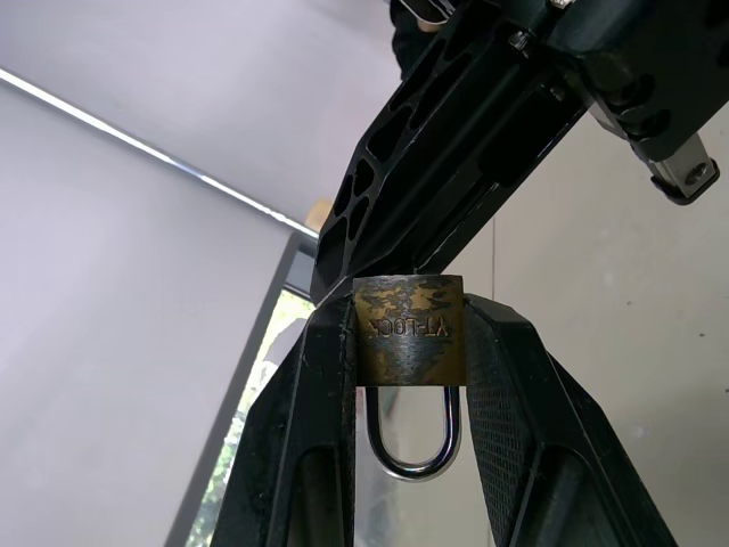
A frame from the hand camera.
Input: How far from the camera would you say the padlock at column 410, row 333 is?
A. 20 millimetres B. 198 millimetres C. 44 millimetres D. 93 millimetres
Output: D. 93 millimetres
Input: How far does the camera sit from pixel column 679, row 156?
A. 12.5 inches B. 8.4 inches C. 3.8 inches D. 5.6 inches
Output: C. 3.8 inches
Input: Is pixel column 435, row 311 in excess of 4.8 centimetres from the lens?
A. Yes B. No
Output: A. Yes
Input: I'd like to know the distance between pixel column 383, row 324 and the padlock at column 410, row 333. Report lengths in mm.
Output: 6 millimetres
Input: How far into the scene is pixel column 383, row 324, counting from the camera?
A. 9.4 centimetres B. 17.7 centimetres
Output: A. 9.4 centimetres
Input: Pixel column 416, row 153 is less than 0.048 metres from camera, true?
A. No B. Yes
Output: A. No
